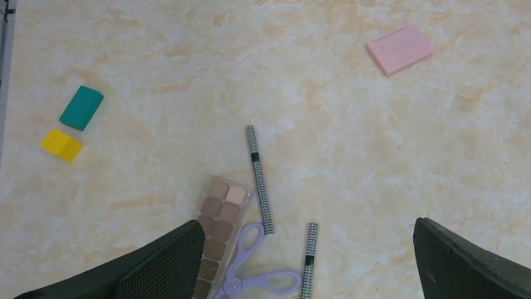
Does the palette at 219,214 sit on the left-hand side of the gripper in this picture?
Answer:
yes
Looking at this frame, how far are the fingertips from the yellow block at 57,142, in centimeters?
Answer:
36.9 cm
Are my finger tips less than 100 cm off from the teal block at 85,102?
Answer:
yes
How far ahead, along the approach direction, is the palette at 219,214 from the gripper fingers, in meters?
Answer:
0.146 m
